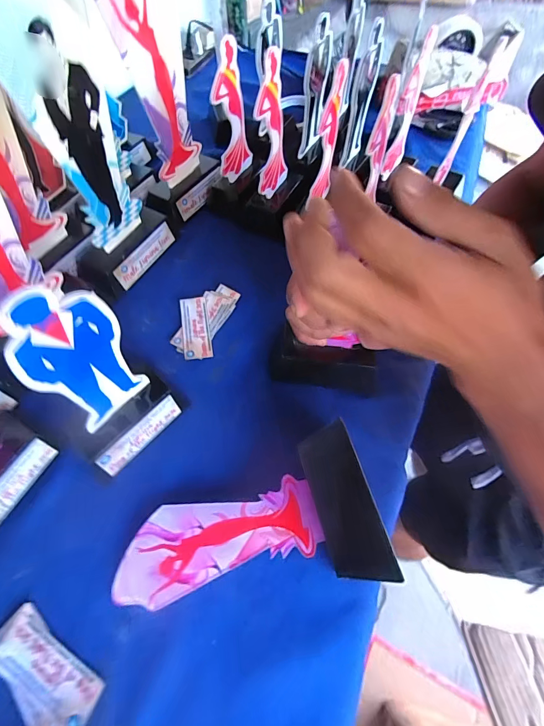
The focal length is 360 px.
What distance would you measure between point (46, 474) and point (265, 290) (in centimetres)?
29.1

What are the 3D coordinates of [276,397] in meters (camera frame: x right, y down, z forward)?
(0.001, 0.027, 0.370)

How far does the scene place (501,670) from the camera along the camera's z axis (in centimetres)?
47.2

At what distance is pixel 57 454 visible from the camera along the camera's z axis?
0.336 meters

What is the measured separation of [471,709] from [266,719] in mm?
623

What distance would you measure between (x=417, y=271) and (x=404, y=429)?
0.214m

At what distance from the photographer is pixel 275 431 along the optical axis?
0.355 metres

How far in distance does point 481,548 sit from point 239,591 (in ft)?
1.306

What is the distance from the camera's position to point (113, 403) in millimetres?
311

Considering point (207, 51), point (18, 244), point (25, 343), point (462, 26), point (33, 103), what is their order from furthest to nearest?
point (207, 51) > point (462, 26) > point (18, 244) > point (33, 103) > point (25, 343)

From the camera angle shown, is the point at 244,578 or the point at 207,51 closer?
the point at 244,578

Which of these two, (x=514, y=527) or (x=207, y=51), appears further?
(x=207, y=51)

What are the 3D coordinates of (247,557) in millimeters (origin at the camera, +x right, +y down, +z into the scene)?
(-21, 140, 301)

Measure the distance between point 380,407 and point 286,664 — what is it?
202 mm

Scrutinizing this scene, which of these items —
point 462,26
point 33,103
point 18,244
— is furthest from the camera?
point 462,26

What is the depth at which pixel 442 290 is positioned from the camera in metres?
0.174

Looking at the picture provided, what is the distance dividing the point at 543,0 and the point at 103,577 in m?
2.776

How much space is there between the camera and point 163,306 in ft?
1.353

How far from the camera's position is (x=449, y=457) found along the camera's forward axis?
57.0cm

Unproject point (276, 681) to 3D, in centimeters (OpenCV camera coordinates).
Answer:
(0.0, 20.6, 28.4)

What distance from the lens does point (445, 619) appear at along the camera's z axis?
115.7 cm

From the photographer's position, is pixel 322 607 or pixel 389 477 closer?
pixel 322 607

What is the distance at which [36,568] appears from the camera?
305 millimetres
